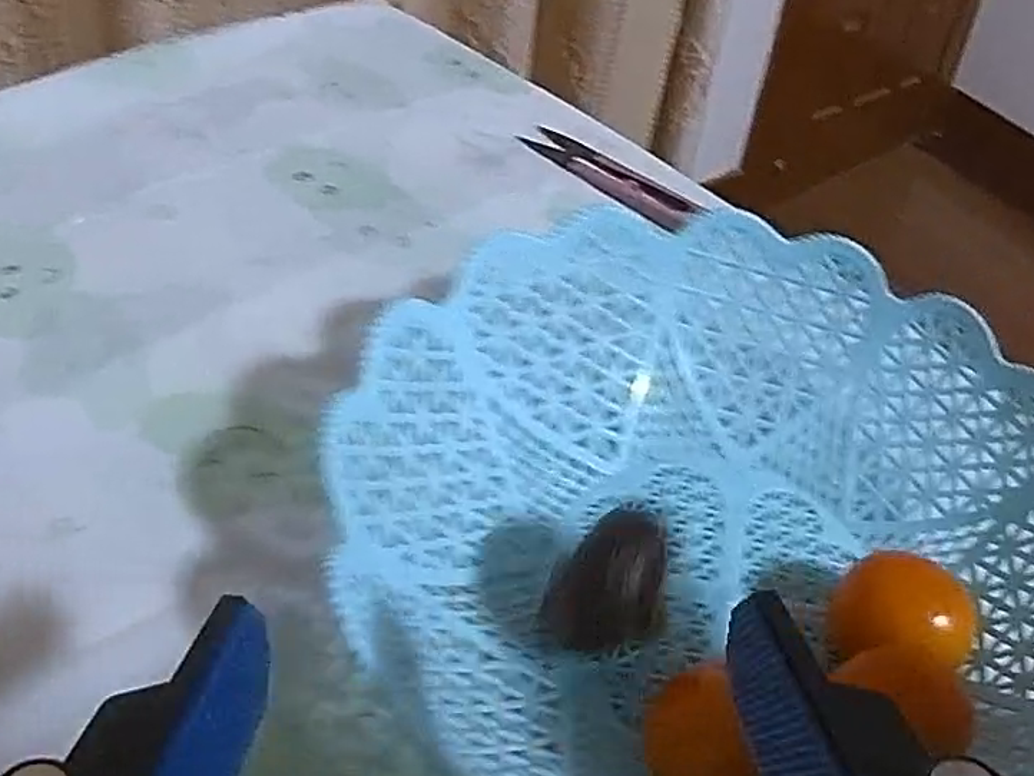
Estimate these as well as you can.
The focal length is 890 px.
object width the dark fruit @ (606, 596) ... 3cm
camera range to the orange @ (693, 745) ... 17cm
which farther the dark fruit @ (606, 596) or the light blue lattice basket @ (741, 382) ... The light blue lattice basket
